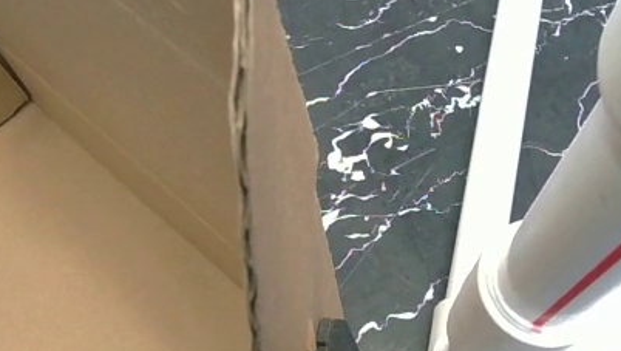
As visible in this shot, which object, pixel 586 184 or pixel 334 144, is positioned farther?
pixel 334 144

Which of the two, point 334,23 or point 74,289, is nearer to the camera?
point 74,289

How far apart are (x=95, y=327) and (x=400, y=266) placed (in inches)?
6.34

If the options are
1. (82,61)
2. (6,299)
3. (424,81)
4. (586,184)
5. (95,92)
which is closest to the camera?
(586,184)

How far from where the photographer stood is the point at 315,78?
0.41 metres

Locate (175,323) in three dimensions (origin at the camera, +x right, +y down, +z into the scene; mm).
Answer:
(-69, 76, 342)

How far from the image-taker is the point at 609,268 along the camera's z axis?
114mm

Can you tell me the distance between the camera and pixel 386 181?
37.2 cm

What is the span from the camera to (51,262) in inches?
14.23

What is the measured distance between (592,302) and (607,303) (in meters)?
0.04

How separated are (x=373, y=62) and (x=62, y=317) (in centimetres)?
22.5

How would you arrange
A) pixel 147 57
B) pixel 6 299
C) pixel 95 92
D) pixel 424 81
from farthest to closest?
1. pixel 424 81
2. pixel 6 299
3. pixel 95 92
4. pixel 147 57

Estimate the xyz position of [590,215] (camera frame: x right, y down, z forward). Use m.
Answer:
(0.045, 0.006, 0.104)

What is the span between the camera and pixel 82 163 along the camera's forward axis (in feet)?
1.27

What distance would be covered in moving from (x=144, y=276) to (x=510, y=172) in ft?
0.65

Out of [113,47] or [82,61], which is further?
[82,61]

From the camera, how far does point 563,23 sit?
412 mm

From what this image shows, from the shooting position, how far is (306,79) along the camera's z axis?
40.6 centimetres

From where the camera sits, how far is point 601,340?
0.17 meters

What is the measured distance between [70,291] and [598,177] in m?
0.31

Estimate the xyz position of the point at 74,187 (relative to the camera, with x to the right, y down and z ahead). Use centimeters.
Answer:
(-13.1, 0.8, 38.2)

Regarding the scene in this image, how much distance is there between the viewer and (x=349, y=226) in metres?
0.36

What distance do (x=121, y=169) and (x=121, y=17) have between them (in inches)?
7.41
